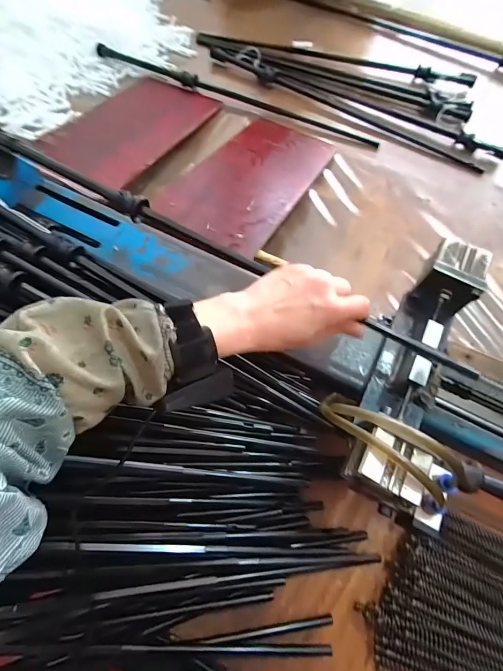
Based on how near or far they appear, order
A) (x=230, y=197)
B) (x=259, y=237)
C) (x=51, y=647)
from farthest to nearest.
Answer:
(x=230, y=197)
(x=259, y=237)
(x=51, y=647)

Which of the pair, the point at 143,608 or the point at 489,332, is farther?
the point at 489,332

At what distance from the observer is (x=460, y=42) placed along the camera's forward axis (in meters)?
0.766

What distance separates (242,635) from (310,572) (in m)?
0.091

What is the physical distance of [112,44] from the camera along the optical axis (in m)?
0.679

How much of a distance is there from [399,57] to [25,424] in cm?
105.8

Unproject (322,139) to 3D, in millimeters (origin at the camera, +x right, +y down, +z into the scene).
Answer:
(135, -372, 657)

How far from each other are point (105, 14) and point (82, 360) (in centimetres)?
85.2

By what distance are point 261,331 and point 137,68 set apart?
717 mm

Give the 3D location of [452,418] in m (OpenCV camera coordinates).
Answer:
(0.213, 0.087, 0.367)

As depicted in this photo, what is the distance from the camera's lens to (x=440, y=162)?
665 millimetres

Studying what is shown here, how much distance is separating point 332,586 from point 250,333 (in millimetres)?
296

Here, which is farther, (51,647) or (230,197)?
(230,197)

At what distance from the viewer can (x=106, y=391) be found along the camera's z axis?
0.788ft

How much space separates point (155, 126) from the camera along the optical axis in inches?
23.15

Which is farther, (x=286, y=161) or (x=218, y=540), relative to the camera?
(x=286, y=161)

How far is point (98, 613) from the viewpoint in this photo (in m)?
0.328

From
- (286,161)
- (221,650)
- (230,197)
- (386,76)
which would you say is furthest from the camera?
(386,76)

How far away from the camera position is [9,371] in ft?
0.692

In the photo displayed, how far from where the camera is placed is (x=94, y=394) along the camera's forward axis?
23.5 centimetres

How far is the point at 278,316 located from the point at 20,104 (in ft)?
2.312

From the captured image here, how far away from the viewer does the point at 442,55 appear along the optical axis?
2.585 ft

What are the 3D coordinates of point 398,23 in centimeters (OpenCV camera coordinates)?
(33.7, -71.2, 79.2)
